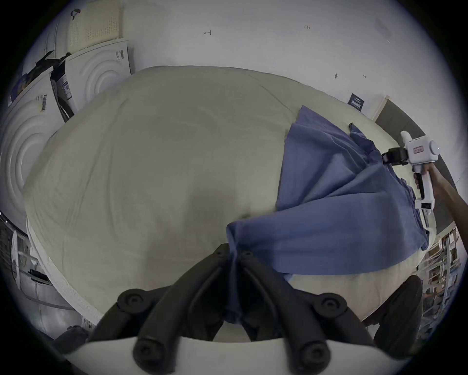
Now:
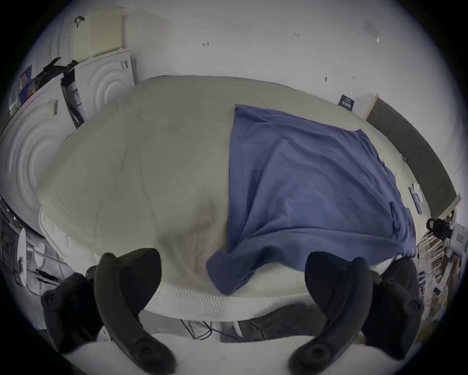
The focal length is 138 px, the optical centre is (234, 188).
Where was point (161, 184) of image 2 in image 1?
[127, 207]
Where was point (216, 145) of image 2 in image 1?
[210, 145]
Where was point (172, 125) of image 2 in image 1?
[156, 118]
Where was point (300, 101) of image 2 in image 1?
[311, 96]
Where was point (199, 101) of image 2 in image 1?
[194, 89]
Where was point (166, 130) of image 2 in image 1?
[146, 124]
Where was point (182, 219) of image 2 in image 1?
[155, 266]
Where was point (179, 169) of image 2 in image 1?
[152, 182]
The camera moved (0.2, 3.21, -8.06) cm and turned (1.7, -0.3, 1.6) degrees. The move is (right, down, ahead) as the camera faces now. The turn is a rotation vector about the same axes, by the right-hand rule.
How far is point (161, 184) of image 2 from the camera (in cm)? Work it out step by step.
Same point in image 1: (127, 207)
Lens distortion: too large to triangulate
Estimated depth ≈ 19.9 cm
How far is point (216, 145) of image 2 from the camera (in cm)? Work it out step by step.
Same point in image 1: (210, 145)
Lens distortion: small
Without the rotation = (210, 145) rotated by (-1.7, 0.3, -1.6) degrees = (210, 150)
Shift in x = 210 - 216 = -6 px, too small to triangulate
Estimated depth ≈ 26.2 cm
